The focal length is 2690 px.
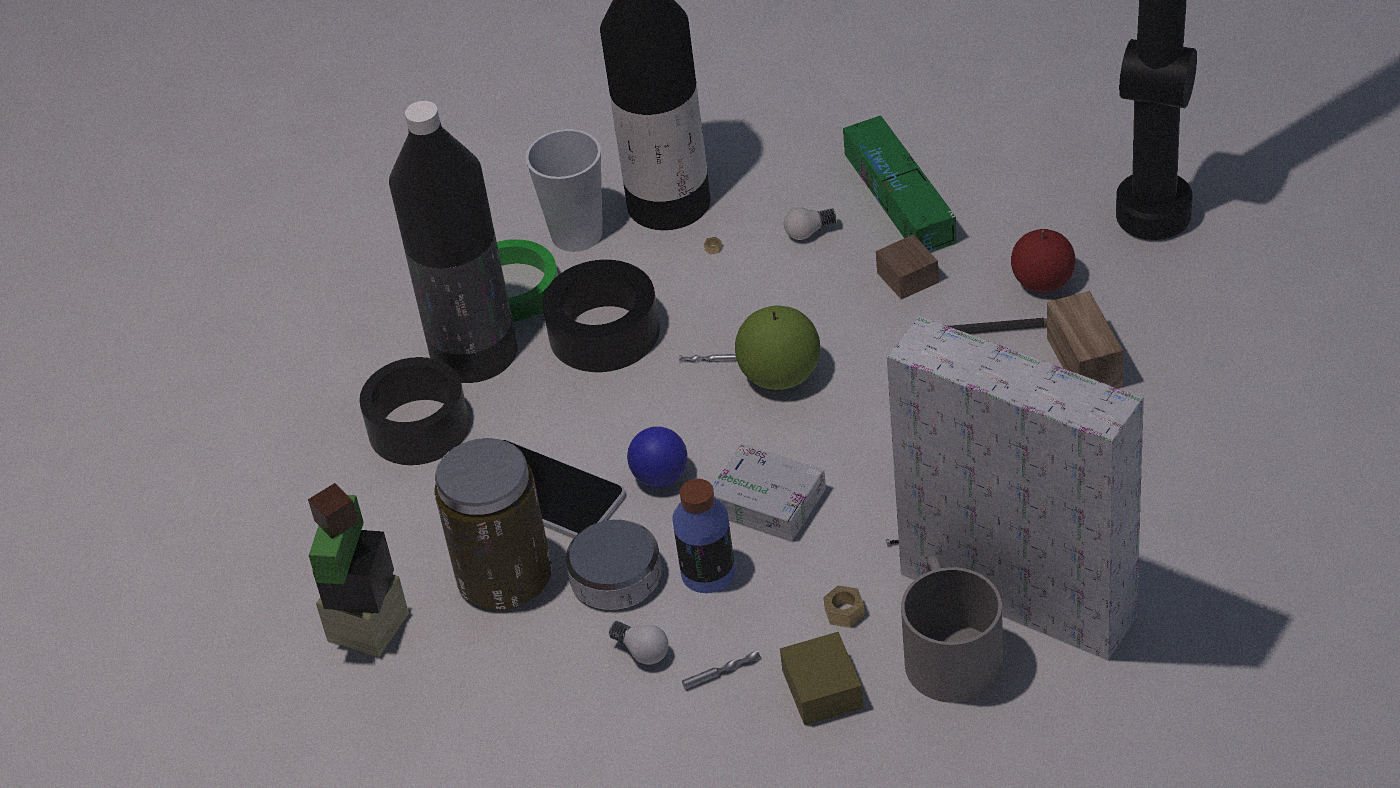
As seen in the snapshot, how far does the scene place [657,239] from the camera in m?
2.780

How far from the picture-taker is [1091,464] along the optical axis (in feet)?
7.145

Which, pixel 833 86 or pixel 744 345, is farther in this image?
pixel 833 86

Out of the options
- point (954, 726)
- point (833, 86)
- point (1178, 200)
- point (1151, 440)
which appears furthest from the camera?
point (833, 86)

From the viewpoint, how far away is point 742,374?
8.630ft

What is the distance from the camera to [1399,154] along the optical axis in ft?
9.061

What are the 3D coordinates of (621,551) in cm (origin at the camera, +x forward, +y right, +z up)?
(243.7, -7.1, -14.3)

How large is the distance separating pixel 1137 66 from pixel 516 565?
0.765m

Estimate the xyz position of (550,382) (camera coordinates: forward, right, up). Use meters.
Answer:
(2.648, -0.147, 0.011)

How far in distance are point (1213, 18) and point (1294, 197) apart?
30.3 centimetres

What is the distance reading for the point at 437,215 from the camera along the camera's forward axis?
2.501 metres

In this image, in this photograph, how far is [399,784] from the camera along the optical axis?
2.322 metres

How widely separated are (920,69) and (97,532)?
1016mm

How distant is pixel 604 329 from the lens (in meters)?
2.624

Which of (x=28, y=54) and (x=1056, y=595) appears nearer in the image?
(x=1056, y=595)

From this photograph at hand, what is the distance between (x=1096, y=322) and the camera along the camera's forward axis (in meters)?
2.562

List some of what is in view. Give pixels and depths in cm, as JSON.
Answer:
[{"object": "bulb", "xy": [807, 221], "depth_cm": 273.6}, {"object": "block", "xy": [333, 510], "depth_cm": 231.8}]

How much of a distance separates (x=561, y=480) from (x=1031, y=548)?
0.484m
